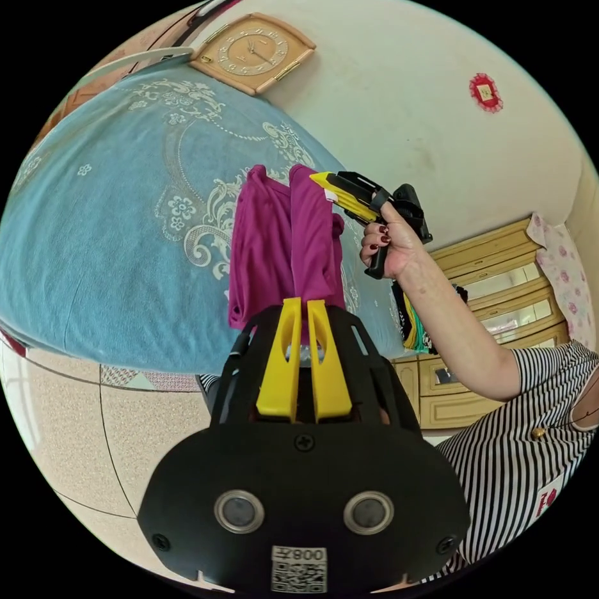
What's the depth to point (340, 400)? 6.2 centimetres
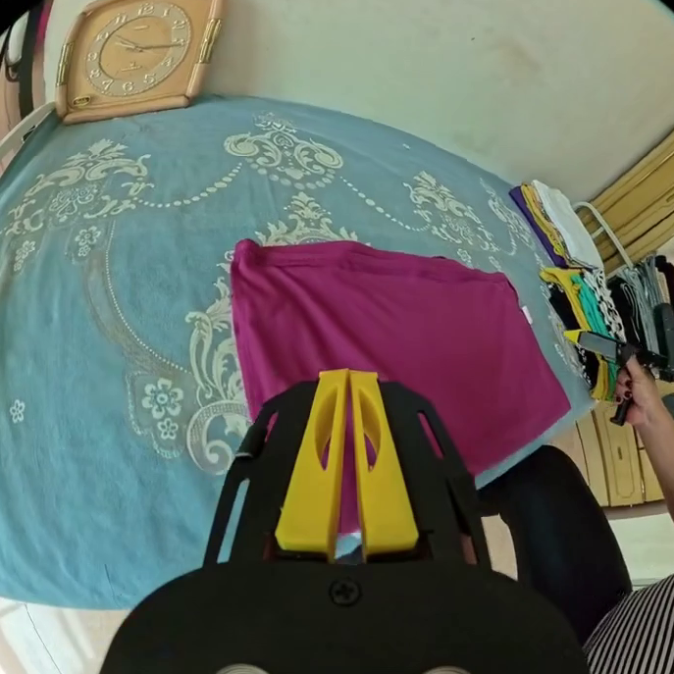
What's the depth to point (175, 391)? 25.5 centimetres
